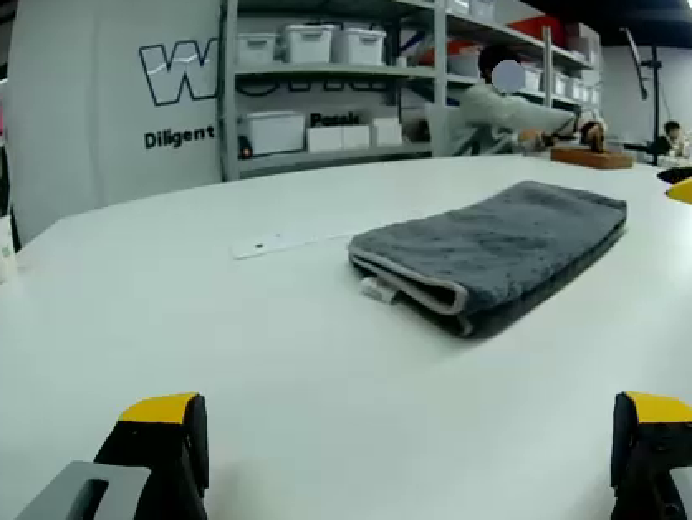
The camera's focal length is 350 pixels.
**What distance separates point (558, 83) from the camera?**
297 cm

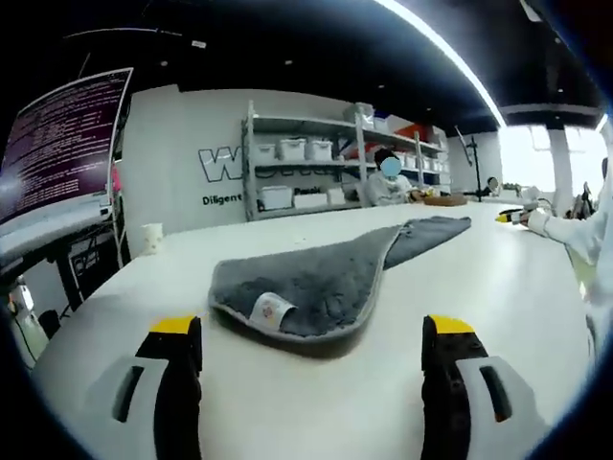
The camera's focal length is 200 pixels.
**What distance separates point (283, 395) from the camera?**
9 cm

